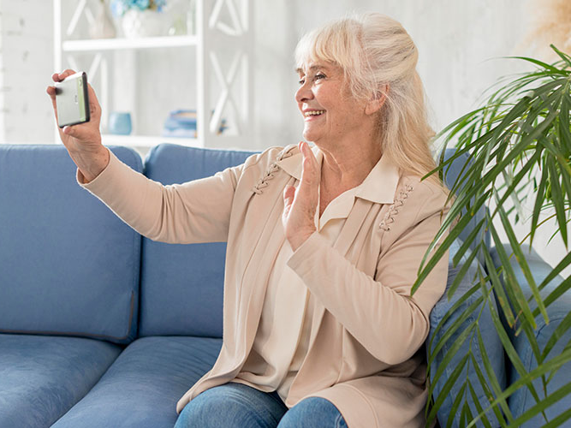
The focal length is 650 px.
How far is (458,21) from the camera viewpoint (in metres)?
2.64

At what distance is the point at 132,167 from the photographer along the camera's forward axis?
1.88m

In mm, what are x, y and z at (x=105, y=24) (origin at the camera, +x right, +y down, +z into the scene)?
(-877, -925, 3151)

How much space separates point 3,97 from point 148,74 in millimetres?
755

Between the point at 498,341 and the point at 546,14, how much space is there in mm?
1566

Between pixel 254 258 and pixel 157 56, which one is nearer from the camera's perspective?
pixel 254 258

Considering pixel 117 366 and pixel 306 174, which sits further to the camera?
pixel 117 366

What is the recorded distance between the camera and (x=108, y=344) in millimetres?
1870

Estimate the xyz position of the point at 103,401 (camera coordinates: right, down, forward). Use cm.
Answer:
(-41, 42, 145)

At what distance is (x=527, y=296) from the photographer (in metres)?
1.38

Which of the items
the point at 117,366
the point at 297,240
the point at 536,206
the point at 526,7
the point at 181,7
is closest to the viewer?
the point at 536,206

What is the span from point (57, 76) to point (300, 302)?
693 mm

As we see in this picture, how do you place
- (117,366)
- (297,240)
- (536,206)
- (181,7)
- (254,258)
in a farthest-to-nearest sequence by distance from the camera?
1. (181,7)
2. (117,366)
3. (254,258)
4. (297,240)
5. (536,206)

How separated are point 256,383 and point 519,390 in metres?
0.53

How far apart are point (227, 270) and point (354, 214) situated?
33 centimetres

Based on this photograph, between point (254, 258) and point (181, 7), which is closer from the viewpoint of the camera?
point (254, 258)

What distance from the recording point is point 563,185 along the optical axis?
0.82 m

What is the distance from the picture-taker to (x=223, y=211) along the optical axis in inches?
60.5

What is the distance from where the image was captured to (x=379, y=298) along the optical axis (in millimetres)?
1195

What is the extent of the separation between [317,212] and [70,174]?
820 mm

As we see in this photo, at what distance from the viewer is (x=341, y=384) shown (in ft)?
4.08

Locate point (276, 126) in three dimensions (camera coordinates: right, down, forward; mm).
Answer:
(-46, -427, 3146)

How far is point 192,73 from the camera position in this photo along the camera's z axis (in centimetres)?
331
